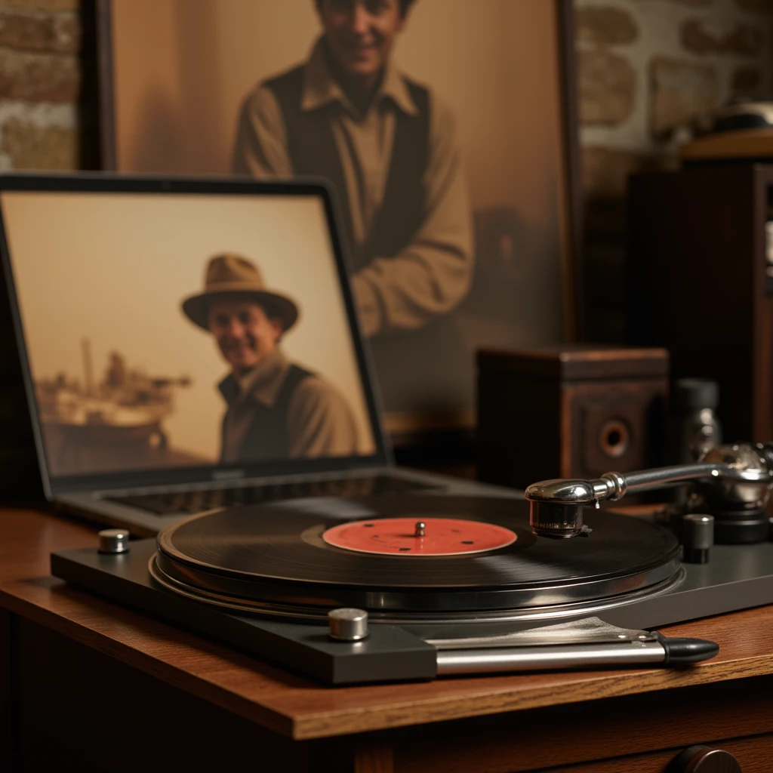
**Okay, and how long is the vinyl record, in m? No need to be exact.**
It's 0.3 metres long.

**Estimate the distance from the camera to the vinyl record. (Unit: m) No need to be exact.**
The camera is 1.1 metres from the vinyl record.

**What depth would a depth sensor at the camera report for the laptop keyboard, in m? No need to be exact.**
About 1.4 metres.

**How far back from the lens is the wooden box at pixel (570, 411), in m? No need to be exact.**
It's roughly 1.5 metres from the lens.

